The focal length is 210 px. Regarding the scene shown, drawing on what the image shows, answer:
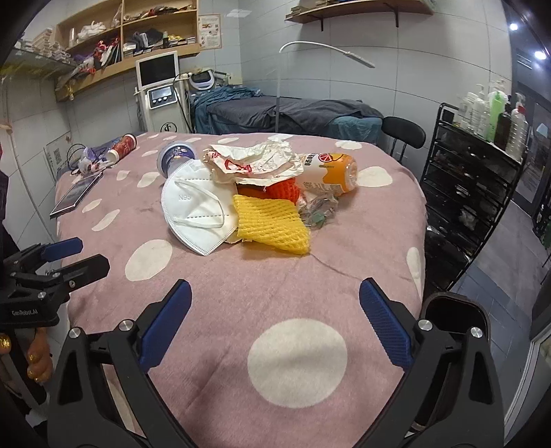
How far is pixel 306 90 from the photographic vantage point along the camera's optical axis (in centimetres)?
162.5

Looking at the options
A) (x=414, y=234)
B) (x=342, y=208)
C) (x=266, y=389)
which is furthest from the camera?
(x=342, y=208)

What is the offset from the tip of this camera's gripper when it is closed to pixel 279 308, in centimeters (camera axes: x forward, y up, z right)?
(3.1, -3.1, 0.1)

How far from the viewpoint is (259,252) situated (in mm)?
229

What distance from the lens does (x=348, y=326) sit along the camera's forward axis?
0.143m

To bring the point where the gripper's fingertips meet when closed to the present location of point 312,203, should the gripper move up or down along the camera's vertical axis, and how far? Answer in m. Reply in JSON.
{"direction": "up", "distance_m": 0.065}

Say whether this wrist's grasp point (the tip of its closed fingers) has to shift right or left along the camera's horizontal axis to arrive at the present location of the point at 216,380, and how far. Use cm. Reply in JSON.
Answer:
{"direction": "left", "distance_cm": 4.3}

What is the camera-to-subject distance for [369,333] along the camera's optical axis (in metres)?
0.138

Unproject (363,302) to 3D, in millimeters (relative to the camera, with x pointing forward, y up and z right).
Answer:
(110, -46, 51)

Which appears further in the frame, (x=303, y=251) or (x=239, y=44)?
(x=239, y=44)

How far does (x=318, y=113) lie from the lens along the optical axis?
2.843ft

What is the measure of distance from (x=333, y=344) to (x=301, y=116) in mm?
949

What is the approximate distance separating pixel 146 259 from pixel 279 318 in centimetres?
17.3

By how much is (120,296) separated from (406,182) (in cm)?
46.7

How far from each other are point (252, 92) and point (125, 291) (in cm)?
235.6

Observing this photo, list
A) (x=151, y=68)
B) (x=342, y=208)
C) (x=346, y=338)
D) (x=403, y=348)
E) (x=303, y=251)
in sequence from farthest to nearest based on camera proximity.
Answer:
(x=151, y=68) → (x=342, y=208) → (x=303, y=251) → (x=346, y=338) → (x=403, y=348)

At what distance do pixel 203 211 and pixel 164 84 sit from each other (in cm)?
168.4

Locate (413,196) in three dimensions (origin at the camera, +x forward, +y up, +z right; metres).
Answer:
(0.313, 0.047, 0.240)

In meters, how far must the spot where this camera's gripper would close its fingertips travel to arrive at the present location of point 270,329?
0.045

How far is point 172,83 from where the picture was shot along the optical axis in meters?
1.261

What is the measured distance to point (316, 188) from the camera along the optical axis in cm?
32.7

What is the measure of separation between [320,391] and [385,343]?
69mm

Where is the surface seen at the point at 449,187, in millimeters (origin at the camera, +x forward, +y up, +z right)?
(543, 123, 594)

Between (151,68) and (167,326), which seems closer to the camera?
(167,326)

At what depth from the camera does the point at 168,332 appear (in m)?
0.082

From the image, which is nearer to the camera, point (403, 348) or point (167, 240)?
point (403, 348)

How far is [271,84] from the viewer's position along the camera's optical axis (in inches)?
78.92
